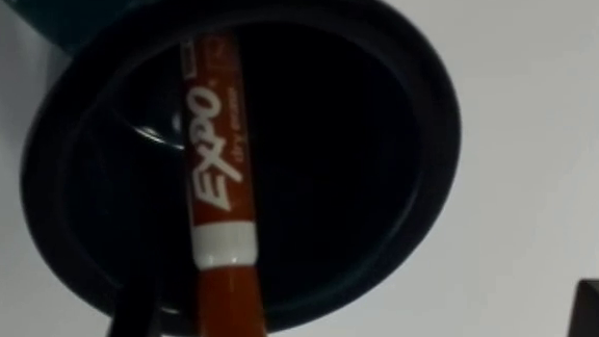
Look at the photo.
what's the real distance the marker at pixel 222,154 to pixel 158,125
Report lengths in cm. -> 6.8
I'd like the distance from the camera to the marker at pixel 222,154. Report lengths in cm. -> 19.4
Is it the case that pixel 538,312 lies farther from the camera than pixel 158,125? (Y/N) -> Y
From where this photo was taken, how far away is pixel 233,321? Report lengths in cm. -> 18.7
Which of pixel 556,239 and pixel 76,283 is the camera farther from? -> pixel 556,239
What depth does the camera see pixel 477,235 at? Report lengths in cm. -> 33.7
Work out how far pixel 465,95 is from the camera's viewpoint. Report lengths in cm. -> 29.3
